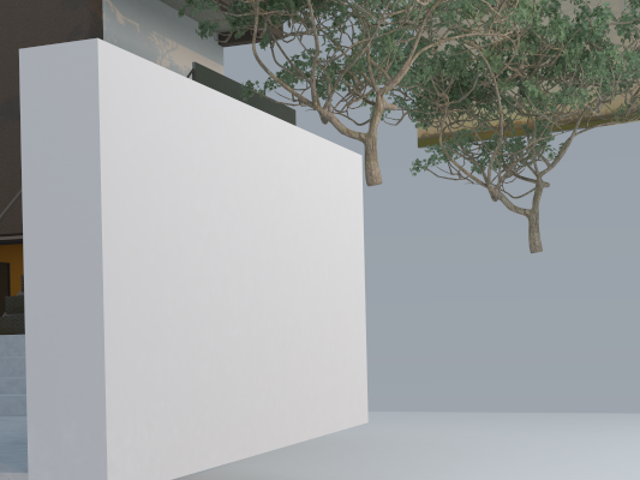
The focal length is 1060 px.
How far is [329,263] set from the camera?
336 inches

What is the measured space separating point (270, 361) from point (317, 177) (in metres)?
1.73

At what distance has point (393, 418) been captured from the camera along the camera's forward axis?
16890 mm

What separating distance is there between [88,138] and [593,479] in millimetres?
6356

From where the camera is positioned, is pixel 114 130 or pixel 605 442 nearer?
pixel 114 130

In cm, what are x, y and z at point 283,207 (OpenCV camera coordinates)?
(-26, -24, 772)

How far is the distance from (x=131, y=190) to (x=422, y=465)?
20.9ft

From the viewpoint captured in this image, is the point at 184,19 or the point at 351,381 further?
the point at 184,19

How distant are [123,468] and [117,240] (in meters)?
1.20

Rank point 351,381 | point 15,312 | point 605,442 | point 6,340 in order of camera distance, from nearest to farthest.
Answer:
point 351,381, point 6,340, point 15,312, point 605,442

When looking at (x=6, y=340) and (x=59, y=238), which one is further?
(x=6, y=340)

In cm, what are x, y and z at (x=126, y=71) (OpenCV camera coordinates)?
(-104, -90, 578)

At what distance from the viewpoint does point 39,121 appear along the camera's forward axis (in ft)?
18.5

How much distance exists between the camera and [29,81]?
223 inches

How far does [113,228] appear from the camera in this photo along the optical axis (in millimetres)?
5552

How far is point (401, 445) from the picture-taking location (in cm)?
1296

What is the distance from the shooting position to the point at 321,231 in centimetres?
841

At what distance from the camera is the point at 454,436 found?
45.7ft

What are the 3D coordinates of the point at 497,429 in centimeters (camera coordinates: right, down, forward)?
(250, 266, 1477)

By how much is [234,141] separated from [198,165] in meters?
0.56

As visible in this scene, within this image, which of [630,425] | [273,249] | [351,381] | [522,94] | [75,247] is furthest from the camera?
[522,94]

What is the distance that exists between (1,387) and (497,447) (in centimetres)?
593

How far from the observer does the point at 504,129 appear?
19.4 metres
